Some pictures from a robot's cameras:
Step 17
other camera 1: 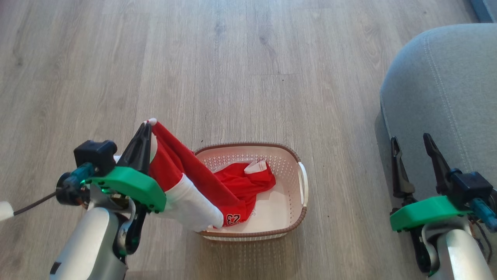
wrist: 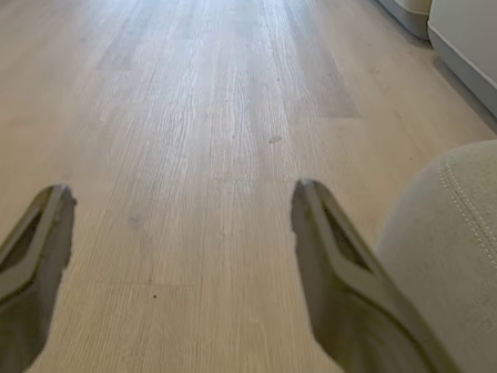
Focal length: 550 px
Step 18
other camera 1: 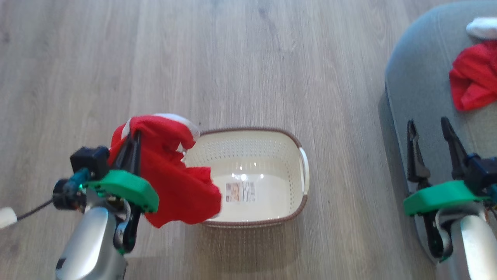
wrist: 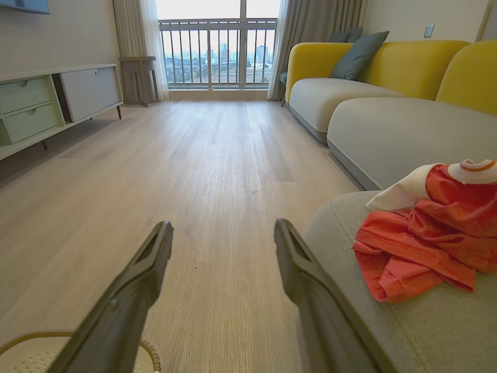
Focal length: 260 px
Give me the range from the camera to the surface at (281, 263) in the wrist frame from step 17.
The z-distance from the camera to the surface at (281, 263) in the wrist frame from step 17 is 0.93 meters.
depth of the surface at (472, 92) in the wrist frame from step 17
The surface at (472, 92) in the wrist frame from step 17 sits 1.45 meters from the camera.
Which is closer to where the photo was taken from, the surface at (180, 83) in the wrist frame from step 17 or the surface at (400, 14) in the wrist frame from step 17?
Looking at the surface at (180, 83) in the wrist frame from step 17 and the surface at (400, 14) in the wrist frame from step 17, the camera sits closer to the surface at (180, 83) in the wrist frame from step 17.
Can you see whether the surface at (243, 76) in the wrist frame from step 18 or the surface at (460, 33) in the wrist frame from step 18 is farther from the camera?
Of the surface at (243, 76) in the wrist frame from step 18 and the surface at (460, 33) in the wrist frame from step 18, the one farther from the camera is the surface at (243, 76) in the wrist frame from step 18.
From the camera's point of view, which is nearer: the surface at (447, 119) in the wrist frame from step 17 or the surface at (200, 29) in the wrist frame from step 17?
Measured from the camera, the closer of the surface at (447, 119) in the wrist frame from step 17 and the surface at (200, 29) in the wrist frame from step 17 is the surface at (447, 119) in the wrist frame from step 17.
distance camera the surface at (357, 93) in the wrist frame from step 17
The photo places the surface at (357, 93) in the wrist frame from step 17 at a depth of 1.52 meters.
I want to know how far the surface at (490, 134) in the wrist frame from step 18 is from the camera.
Relative to the camera, the surface at (490, 134) in the wrist frame from step 18 sits at a depth of 0.86 meters.
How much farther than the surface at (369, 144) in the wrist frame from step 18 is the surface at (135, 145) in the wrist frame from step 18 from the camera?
The distance from the camera to the surface at (135, 145) in the wrist frame from step 18 exceeds that to the surface at (369, 144) in the wrist frame from step 18 by 0.69 meters.
